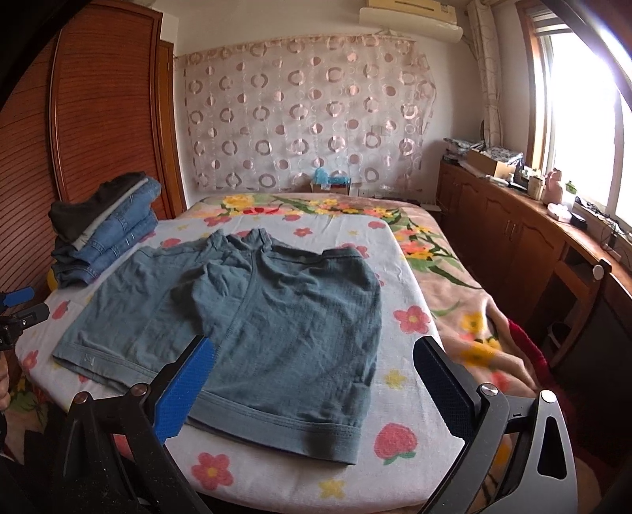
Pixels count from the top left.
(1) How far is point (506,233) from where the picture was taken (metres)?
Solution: 1.12 m
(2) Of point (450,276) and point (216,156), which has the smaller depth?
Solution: point (450,276)
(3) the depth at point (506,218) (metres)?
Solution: 1.11 m
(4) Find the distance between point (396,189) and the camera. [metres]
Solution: 2.04 m
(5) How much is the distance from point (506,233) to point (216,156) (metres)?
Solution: 2.37 m
